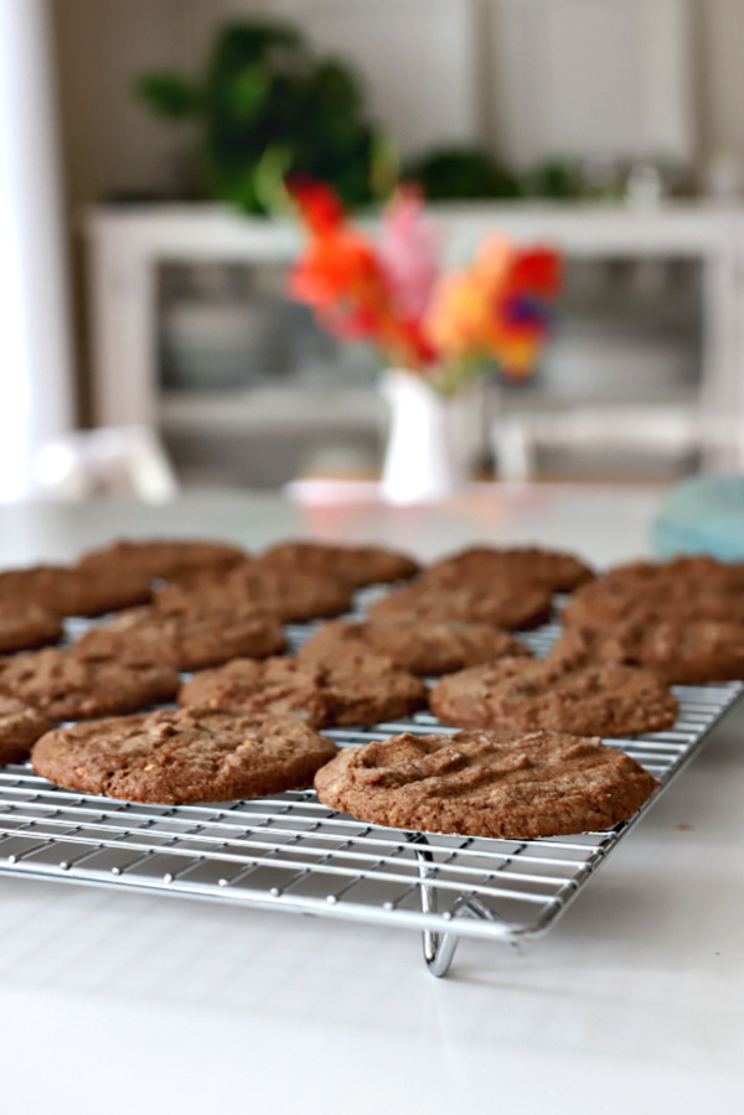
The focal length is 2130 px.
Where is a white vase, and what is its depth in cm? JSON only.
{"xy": [429, 437], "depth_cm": 290.6}
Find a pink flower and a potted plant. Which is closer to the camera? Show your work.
Pink flower: at (408, 253), depth ≈ 287.3 cm
Potted plant: at (275, 119), depth ≈ 417.1 cm
Depths: 287.3 < 417.1
Closer to the camera: pink flower
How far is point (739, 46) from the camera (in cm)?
410.8
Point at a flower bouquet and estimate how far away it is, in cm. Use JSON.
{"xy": [423, 321], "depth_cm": 290.4}
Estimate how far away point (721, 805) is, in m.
1.638
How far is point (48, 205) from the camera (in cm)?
393.4
